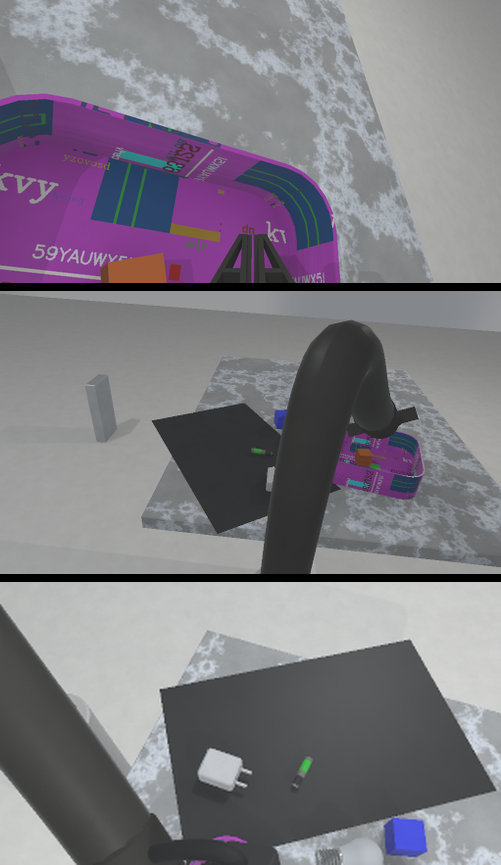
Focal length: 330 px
Is the camera closer to the spot at pixel (72, 61) than to the block seen at (135, 274)? Return JSON. Answer: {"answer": false}
Depth to the spot at pixel (147, 102), please. Answer in mm. Return JSON. Answer: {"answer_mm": 240}
Estimate depth: the spot at pixel (446, 217). Answer in mm. Return JSON. Answer: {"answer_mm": 1489}
